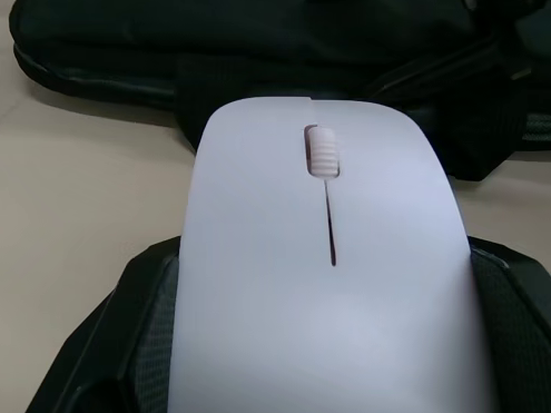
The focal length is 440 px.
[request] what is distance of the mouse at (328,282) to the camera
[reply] 7.6 centimeters
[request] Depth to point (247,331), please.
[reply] 7.1 centimeters
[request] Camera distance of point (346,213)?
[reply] 8.5 centimeters
